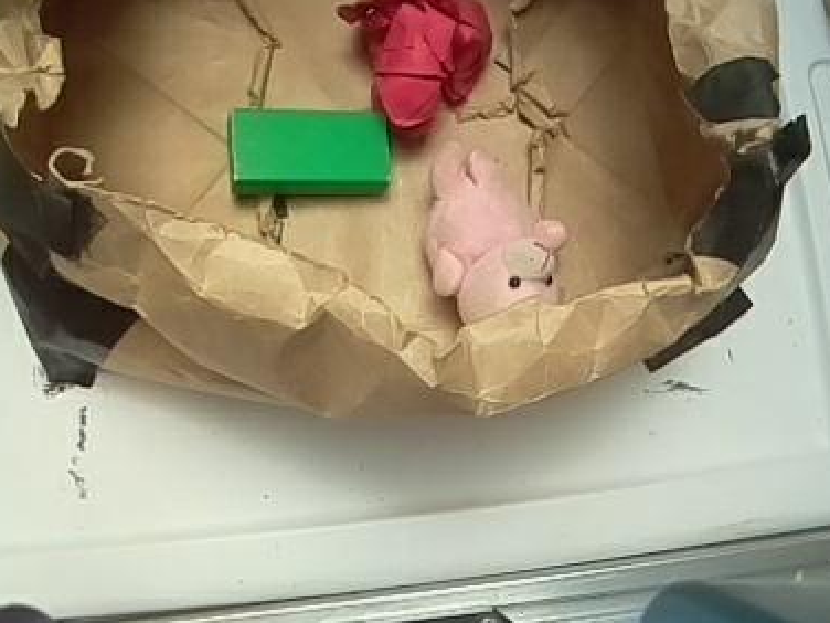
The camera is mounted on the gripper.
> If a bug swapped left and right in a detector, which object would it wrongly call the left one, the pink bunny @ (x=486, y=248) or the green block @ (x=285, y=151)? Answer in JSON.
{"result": "the pink bunny"}
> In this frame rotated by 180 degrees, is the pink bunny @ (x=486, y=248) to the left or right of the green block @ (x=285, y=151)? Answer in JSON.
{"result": "left"}
